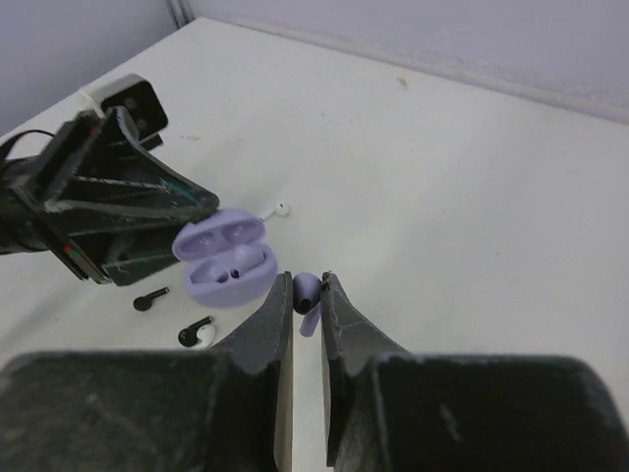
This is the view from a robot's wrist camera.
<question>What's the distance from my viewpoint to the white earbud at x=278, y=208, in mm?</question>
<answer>405 millimeters, roughly.</answer>
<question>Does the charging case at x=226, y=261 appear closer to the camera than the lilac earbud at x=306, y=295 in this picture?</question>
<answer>no</answer>
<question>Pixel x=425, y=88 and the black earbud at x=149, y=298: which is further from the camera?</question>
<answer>My answer is pixel x=425, y=88.</answer>
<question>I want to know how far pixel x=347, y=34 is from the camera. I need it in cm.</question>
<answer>57.3 centimeters or so.</answer>
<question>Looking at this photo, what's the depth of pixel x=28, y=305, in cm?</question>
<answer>Around 36.8 centimeters.</answer>
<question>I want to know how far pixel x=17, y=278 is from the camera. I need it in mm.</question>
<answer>Depth: 389 millimeters.</answer>
